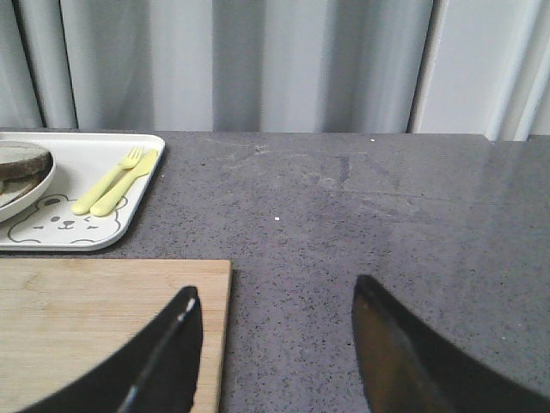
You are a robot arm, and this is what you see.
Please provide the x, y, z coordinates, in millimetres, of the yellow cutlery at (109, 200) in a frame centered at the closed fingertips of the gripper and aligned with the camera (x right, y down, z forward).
[-193, -28, 379]
